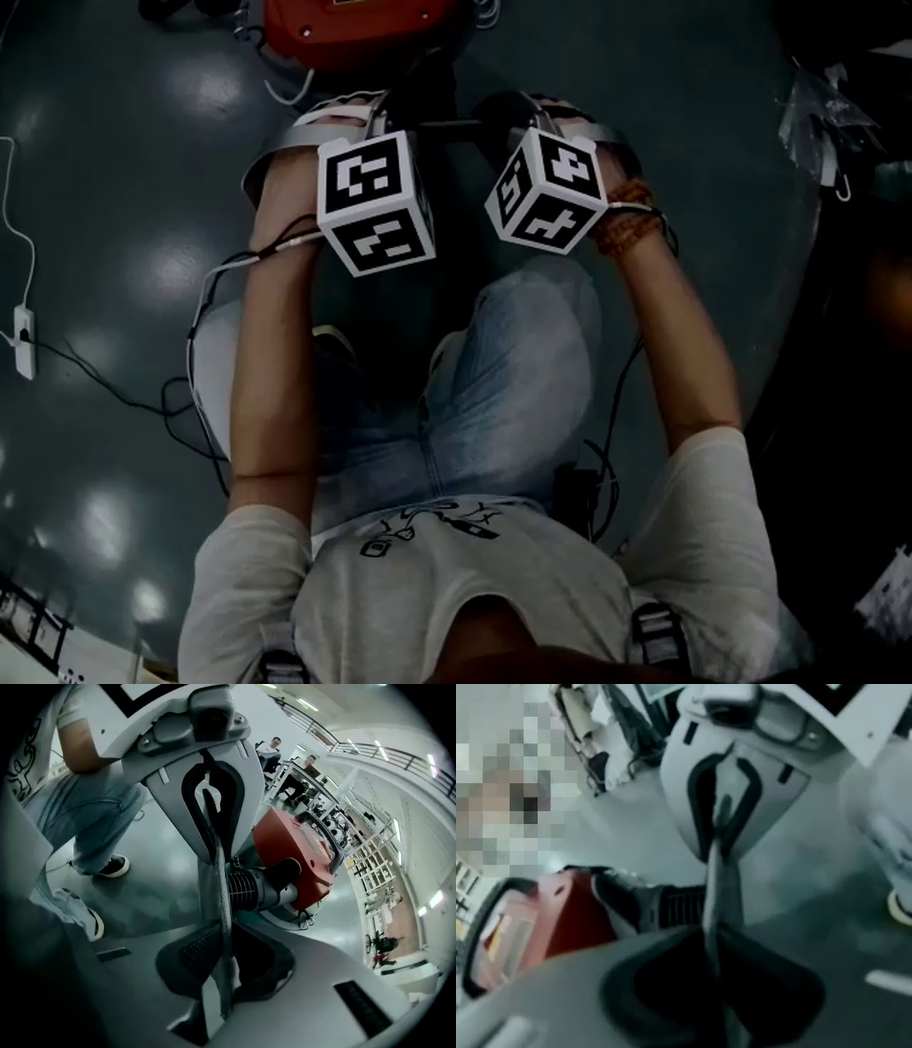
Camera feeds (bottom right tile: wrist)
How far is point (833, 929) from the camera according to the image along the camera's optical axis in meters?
0.357

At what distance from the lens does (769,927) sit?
43.6 centimetres

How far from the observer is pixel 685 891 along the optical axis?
0.525 ft

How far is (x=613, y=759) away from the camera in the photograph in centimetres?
147.3

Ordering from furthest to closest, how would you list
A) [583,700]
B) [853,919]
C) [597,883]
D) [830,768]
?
1. [583,700]
2. [853,919]
3. [597,883]
4. [830,768]

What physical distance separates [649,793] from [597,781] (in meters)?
0.787

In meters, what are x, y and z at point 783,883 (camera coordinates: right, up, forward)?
(0.292, -0.061, 0.478)

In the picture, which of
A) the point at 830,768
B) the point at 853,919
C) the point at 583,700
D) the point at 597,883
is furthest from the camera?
the point at 583,700

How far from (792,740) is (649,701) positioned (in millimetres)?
2171

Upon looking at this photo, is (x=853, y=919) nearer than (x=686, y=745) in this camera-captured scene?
No

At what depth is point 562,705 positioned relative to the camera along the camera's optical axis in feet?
3.851

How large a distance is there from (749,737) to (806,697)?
0.158 feet

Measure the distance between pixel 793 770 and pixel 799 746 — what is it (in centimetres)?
1.8

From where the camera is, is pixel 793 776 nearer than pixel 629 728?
Yes

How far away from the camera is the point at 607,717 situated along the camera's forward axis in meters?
1.204

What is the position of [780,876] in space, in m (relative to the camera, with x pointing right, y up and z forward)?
(0.294, -0.037, 0.493)

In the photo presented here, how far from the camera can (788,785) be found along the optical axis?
104 mm

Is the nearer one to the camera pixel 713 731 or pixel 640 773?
pixel 713 731

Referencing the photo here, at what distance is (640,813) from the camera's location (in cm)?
107.1

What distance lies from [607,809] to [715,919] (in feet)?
4.839

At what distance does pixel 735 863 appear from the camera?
154mm

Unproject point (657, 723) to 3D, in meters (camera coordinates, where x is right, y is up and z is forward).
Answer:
(-0.341, 1.558, 1.566)

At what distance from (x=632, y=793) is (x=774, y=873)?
4.031 ft
